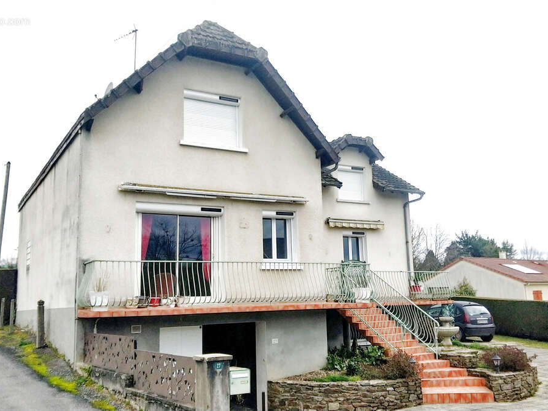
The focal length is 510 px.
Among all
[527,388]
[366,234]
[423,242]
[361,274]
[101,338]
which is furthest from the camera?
[423,242]

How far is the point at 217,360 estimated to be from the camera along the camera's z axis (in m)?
8.19

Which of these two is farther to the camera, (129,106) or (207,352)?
(207,352)

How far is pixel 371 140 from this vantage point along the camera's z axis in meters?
19.5

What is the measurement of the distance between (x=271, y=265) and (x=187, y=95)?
17.0 feet

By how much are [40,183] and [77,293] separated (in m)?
7.33

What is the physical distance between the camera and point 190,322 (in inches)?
501

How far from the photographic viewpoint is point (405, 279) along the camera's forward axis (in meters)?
18.9

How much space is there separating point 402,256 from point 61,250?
12367 mm

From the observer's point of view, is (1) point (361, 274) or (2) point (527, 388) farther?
(1) point (361, 274)

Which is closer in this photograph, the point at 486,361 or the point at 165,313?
the point at 165,313

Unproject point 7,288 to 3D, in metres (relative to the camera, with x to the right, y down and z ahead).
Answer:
(-10.89, 3.39, 21.27)

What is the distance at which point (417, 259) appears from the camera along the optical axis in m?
56.6

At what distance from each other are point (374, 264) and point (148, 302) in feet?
32.3

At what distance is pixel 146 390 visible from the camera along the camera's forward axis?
946 centimetres

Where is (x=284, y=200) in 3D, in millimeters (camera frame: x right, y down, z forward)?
(289, -139, 14592)

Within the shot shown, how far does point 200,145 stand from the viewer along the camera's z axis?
1378cm

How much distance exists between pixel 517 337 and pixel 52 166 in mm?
22321

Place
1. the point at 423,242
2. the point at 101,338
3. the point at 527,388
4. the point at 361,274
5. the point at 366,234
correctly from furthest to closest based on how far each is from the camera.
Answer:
1. the point at 423,242
2. the point at 366,234
3. the point at 361,274
4. the point at 527,388
5. the point at 101,338

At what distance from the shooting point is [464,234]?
5321 centimetres

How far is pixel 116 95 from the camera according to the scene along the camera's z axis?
12.5m

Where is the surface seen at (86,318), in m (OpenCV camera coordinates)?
(-4.19, 2.54, 11.59)

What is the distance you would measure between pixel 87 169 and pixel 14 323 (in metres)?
11.3
